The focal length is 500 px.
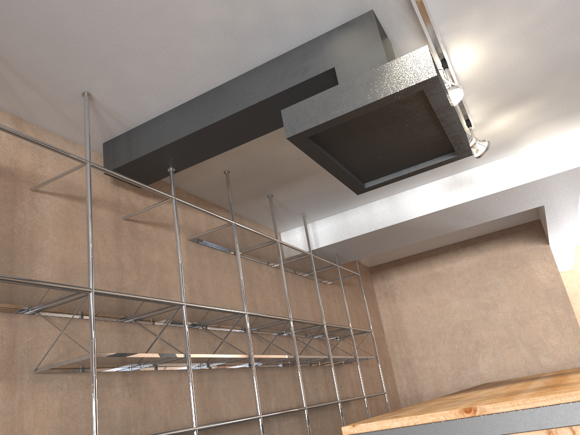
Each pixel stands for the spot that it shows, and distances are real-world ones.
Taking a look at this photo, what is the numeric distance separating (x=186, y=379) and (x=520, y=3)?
2549 millimetres

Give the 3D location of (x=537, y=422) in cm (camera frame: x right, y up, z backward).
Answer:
(63, -52, -127)

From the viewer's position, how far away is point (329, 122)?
1.80 metres

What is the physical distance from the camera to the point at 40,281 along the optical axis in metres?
1.78

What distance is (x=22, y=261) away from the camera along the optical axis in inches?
85.3

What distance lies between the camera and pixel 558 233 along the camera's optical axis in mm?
5314

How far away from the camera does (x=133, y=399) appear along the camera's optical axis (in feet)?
8.12

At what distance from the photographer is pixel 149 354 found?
2.16m

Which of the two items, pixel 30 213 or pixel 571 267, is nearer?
pixel 30 213

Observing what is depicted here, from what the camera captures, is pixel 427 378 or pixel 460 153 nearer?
pixel 460 153

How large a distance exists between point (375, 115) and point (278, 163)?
1.49 metres

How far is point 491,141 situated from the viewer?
350 cm

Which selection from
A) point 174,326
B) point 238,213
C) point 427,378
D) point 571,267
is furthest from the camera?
point 571,267

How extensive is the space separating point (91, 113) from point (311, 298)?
113 inches

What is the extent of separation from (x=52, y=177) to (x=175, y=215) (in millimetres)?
615

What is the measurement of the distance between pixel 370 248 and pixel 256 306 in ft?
4.47

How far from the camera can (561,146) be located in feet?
12.0

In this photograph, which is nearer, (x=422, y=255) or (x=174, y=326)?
(x=174, y=326)

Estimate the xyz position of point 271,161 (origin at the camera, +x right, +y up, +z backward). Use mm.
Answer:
(-122, 353, -3239)

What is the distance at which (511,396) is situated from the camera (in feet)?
5.03

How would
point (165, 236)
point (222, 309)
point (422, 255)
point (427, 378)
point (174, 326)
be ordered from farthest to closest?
point (422, 255), point (427, 378), point (165, 236), point (174, 326), point (222, 309)

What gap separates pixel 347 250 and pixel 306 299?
592mm

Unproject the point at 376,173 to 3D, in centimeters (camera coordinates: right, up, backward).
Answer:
(41, 20, -235)
